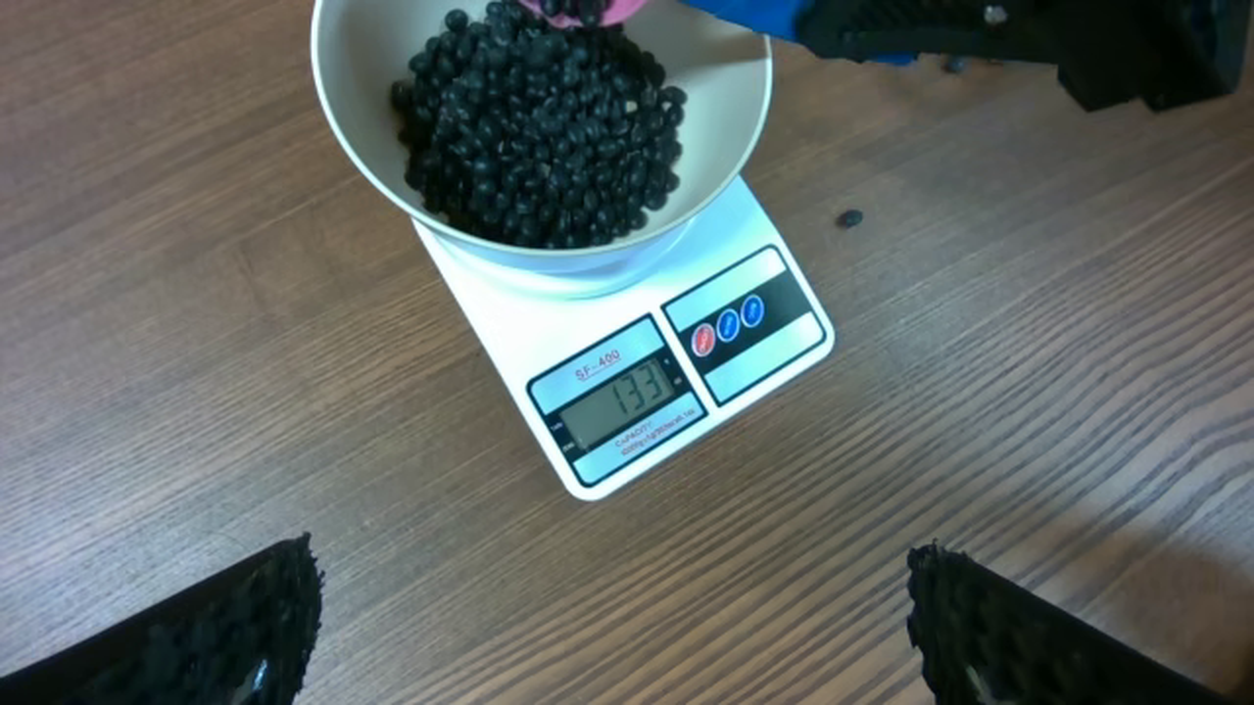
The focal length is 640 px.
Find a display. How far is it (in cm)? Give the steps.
Position in the image: (633, 394)
Opposite edges: (570, 433), (665, 374)
Apparent span = √((665 - 570)² + (433 - 374)²) = 112 px
True span ≈ 5.2 cm
Depth = focal length × true span / apparent span = 640 × 5.2 / 112 = 29.7 cm
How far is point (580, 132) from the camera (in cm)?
27.2
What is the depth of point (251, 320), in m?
0.30
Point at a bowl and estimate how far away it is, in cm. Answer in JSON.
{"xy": [373, 32], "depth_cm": 25.2}
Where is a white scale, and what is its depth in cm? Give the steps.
Position in the image: (641, 349)
Opposite edges: (497, 367), (764, 214)
Apparent span = √((764 - 497)² + (367 - 214)²) = 308 px
True span ≈ 15.0 cm
Depth = focal length × true span / apparent span = 640 × 15.0 / 308 = 31.2 cm
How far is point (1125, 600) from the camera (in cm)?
32.5
